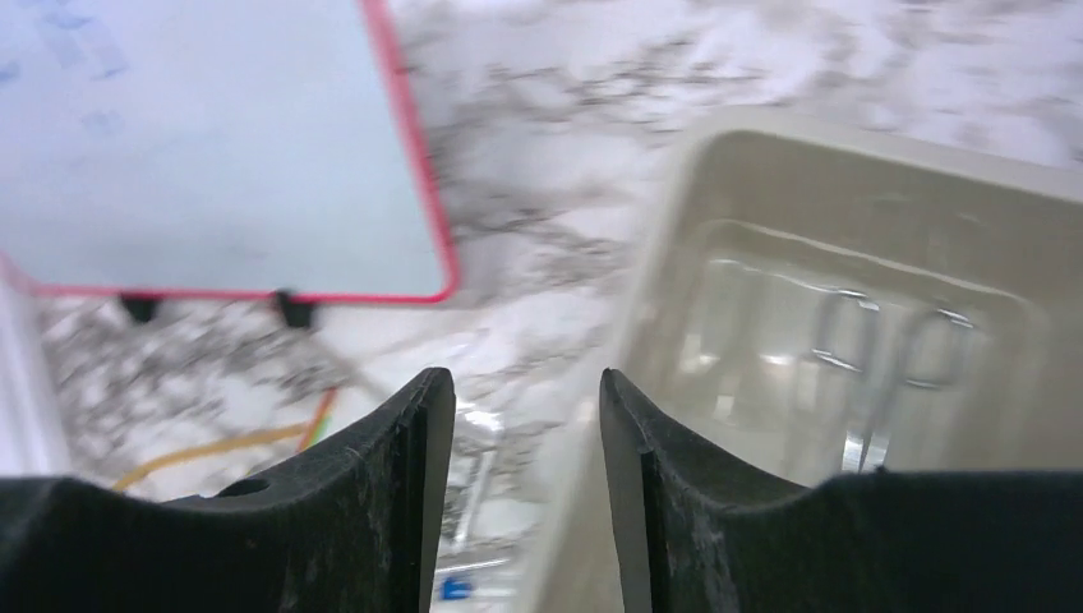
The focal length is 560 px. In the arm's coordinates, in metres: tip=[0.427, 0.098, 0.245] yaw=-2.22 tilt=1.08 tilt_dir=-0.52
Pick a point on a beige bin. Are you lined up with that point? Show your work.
Beige bin: at (894, 146)
Spot straight below the gripper: (620, 401)
Gap right in the image ~ 0.126 m
Gap up in the image ~ 0.091 m
Image right, in the arm's axes = (cos(yaw), sin(yaw)) = (cos(-2.22), sin(-2.22)) = (-0.605, -0.797)
Image up, in the arm's axes = (-sin(yaw), cos(yaw)) = (0.797, -0.605)
Move = gap right * image right + gap up * image up = 0.126 * (-0.605, -0.797) + 0.091 * (0.797, -0.605) = (-0.004, -0.155) m
Goal = tip + move = (0.427, 0.098) + (-0.004, -0.155) = (0.423, -0.057) m
Length of the move = sqrt((-0.004)**2 + (-0.155)**2) = 0.155 m
Lined up (within 0.02 m)? 0.155 >= 0.02, so no
